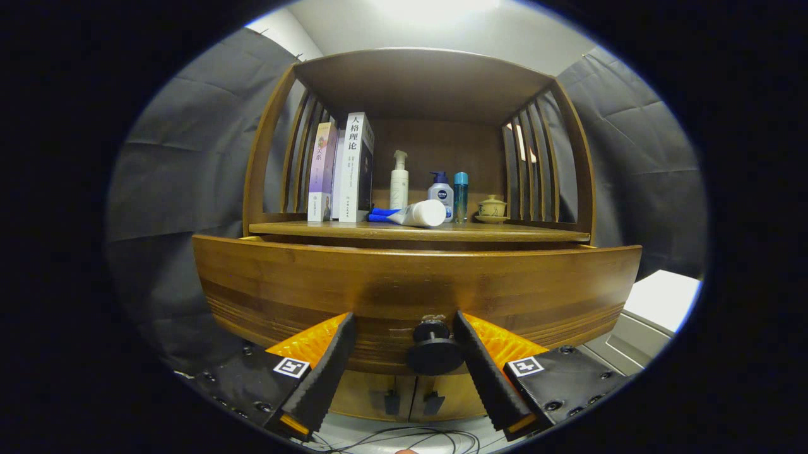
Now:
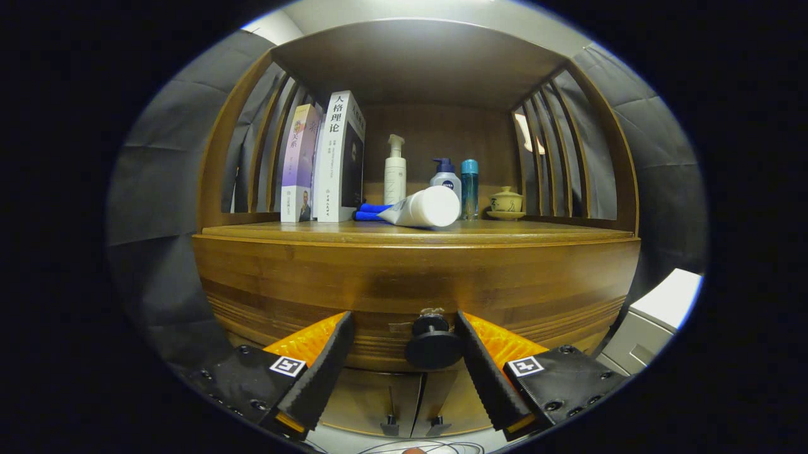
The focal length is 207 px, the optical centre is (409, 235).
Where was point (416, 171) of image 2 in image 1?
[416, 181]
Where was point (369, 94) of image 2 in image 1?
[378, 111]
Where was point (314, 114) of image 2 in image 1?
[334, 131]
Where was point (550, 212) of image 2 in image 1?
[529, 217]
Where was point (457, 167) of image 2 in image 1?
[451, 178]
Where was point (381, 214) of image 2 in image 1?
[390, 217]
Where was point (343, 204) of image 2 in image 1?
[359, 208]
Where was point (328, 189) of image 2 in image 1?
[348, 196]
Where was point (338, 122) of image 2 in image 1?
[355, 140]
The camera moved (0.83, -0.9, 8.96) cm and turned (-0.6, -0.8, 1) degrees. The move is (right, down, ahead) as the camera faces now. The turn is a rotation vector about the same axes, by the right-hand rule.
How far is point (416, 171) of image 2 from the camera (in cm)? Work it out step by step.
Match in image 1: (416, 181)
Lens distortion: too large to triangulate
Depth by eye ≈ 47.0 cm
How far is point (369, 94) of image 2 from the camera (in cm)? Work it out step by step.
Match in image 1: (378, 111)
Lens distortion: too large to triangulate
Depth by eye ≈ 39.1 cm
